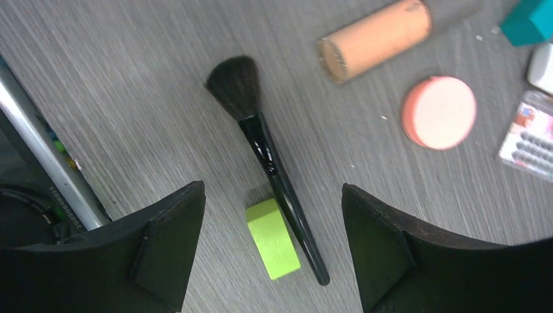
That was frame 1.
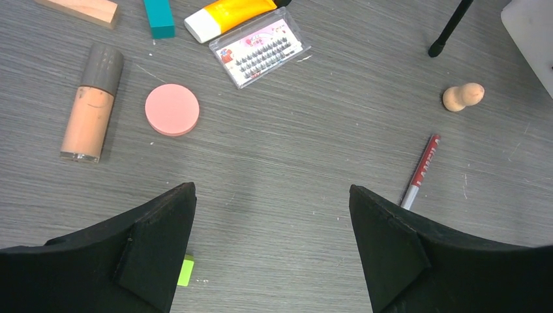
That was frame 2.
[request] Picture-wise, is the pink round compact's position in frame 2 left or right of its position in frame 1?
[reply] Left.
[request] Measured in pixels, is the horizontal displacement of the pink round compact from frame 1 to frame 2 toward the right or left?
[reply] Left.
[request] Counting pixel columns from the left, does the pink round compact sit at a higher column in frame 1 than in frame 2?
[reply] Yes.
